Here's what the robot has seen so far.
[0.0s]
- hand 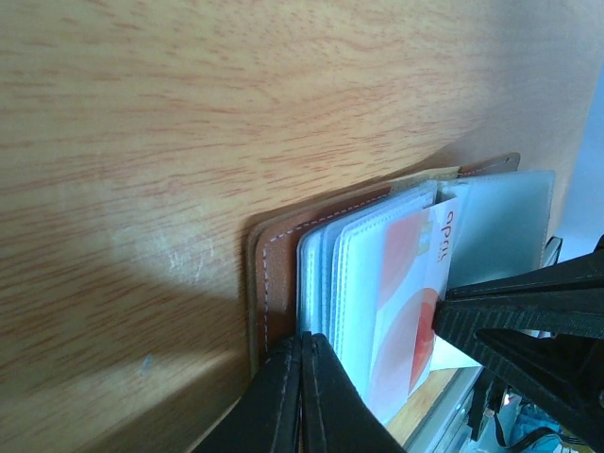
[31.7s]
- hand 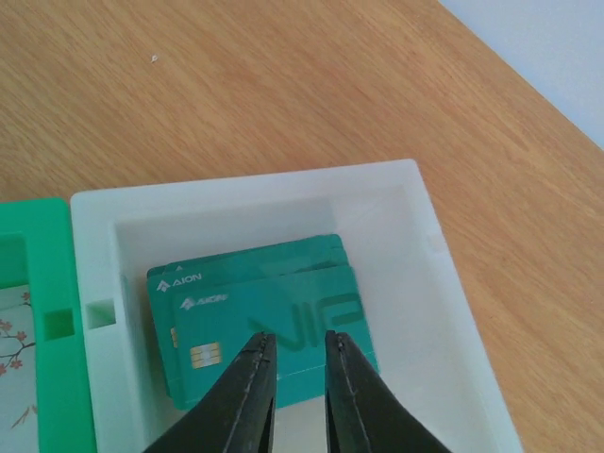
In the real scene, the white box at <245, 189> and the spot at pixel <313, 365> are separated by 87 mm, point to point.
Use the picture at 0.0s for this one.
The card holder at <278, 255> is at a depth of 85 mm.
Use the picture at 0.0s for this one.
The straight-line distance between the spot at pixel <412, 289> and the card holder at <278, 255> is 64 mm.
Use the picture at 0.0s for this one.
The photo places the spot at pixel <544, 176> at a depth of 157 mm.
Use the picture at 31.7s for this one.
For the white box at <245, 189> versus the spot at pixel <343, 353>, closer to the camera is the spot at pixel <343, 353>.
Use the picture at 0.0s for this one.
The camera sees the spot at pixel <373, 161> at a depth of 112 mm.
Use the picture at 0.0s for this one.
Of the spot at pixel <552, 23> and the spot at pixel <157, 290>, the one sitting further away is the spot at pixel <552, 23>.
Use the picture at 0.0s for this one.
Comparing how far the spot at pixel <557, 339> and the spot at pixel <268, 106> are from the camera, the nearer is the spot at pixel <268, 106>.
